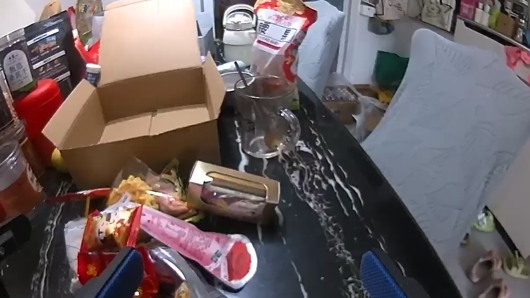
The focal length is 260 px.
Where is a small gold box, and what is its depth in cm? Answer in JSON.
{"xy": [232, 195], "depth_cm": 29.4}
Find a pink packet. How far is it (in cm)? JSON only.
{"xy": [211, 247], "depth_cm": 26.7}
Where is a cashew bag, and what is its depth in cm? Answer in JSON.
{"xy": [280, 37], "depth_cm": 46.3}
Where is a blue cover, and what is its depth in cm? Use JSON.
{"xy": [451, 144], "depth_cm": 50.5}
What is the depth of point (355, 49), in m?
1.904
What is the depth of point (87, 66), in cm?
44.0
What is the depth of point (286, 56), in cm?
46.9
